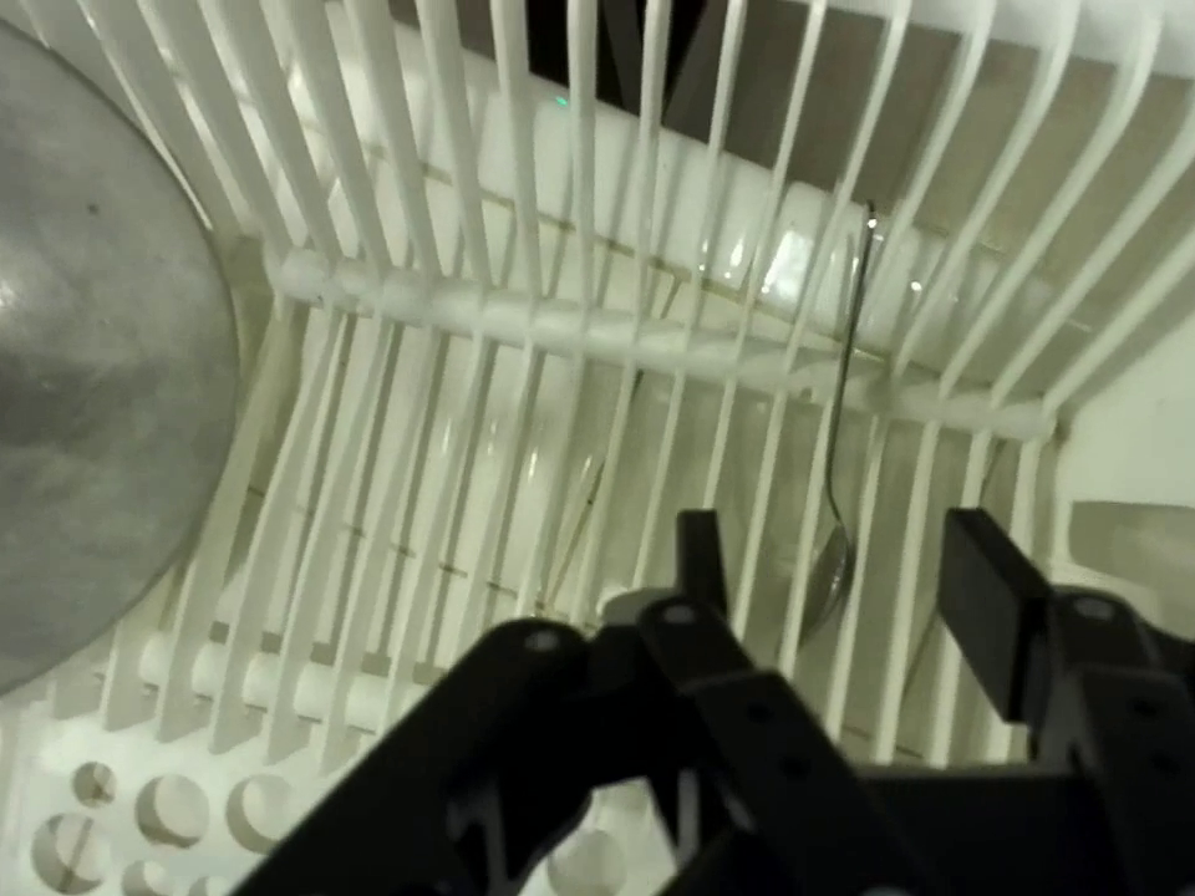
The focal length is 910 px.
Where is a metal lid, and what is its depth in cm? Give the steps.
Position in the image: (46, 347)
Edge pixels: (55, 56), (55, 665)
Span in pixels = 665 - 56 = 609 px
Real span ≈ 14.1 cm
Depth = focal length · real span / span in pixels = 910 · 14.1 / 609 = 21.1 cm
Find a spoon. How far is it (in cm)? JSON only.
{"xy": [829, 581], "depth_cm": 27.3}
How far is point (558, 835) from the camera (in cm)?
11.7
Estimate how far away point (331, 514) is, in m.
0.278
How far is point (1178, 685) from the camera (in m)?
0.101
